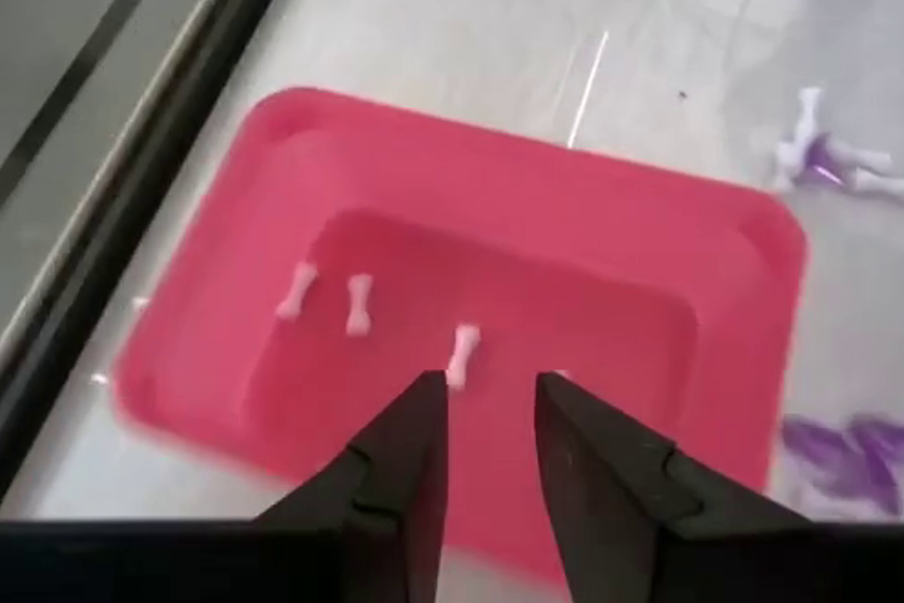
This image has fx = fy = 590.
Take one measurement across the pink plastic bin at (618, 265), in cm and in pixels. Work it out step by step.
Physical size ≈ 18.3 cm
Opposite edges: (168, 273), (777, 415)
Size in pixels = √((777 - 168)² + (415 - 273)²) = 625 px
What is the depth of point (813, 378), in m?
0.217
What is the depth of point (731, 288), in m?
0.206
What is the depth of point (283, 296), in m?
0.245
